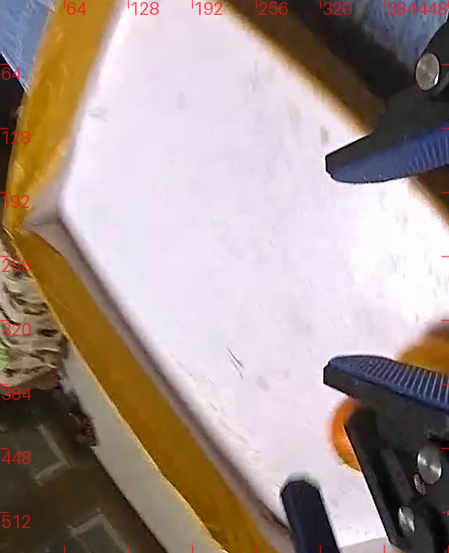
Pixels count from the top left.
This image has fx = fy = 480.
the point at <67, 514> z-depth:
8.5 ft
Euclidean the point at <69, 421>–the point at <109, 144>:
9.6 ft
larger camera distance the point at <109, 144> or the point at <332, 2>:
the point at <109, 144>
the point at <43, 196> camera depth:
1.0 ft
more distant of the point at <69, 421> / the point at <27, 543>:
the point at <69, 421>
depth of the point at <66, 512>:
8.5 ft
